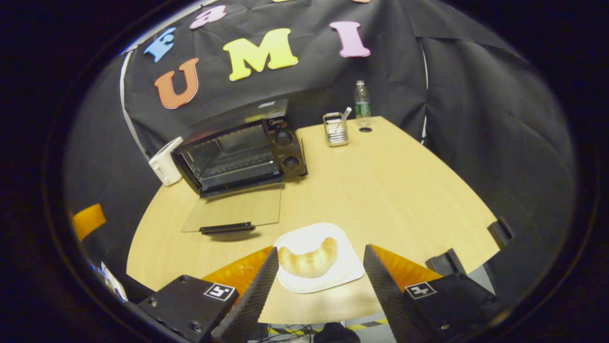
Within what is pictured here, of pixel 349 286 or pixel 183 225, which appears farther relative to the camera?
pixel 183 225

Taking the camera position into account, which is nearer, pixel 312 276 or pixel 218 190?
pixel 312 276

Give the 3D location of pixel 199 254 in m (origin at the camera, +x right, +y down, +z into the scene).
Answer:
(-0.241, 0.201, 0.286)

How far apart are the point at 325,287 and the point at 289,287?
2.16 inches

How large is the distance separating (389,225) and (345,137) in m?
0.366

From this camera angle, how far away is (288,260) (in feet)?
0.763

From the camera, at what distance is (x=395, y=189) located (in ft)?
1.101

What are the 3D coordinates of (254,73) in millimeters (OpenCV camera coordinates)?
(-264, -568, 713)

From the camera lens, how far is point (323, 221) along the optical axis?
0.312 metres

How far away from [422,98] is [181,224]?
52.50 inches

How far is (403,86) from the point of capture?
746 millimetres

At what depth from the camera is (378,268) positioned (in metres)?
0.092

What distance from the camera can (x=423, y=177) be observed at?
13.49 inches

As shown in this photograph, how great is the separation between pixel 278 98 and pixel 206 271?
2.776 ft

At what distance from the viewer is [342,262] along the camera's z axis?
0.742ft

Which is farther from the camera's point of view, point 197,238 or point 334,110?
point 334,110

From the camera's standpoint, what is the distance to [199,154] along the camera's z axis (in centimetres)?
44.0

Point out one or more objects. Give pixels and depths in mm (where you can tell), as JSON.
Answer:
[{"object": "oven", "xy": [240, 155]}, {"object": "croissant", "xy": [308, 258], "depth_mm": 230}, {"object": "small metal holder", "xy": [335, 129], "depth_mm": 549}, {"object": "white plate", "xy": [344, 269], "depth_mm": 214}, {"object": "water bottle", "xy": [361, 100]}]
